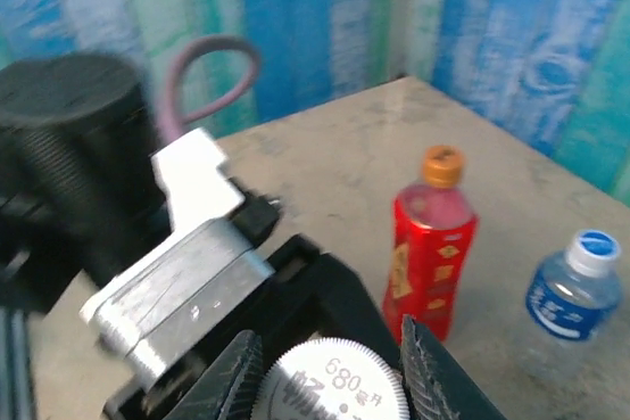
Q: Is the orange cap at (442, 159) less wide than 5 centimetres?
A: Yep.
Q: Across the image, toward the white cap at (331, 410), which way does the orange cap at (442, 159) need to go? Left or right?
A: Left.
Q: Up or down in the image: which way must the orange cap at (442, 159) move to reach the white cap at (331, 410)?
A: Down.
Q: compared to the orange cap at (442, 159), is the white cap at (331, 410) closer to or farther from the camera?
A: Closer.
